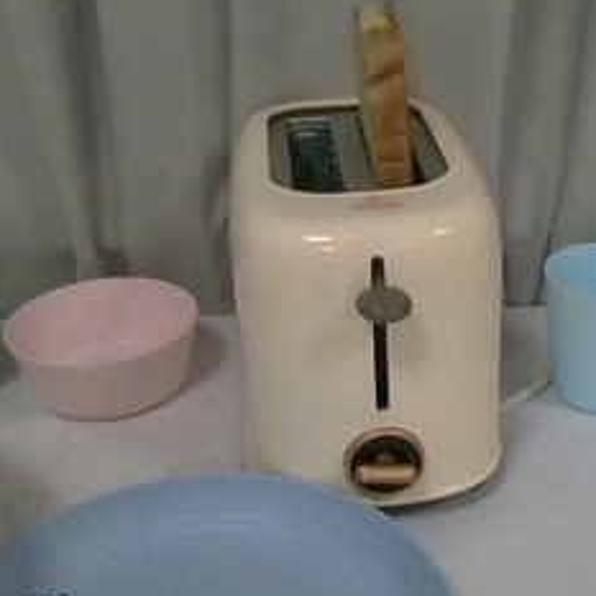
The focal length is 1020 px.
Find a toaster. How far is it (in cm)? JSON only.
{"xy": [367, 285], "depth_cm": 45.7}
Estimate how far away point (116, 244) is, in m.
0.68
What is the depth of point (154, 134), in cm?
62.4
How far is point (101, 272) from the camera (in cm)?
68.3
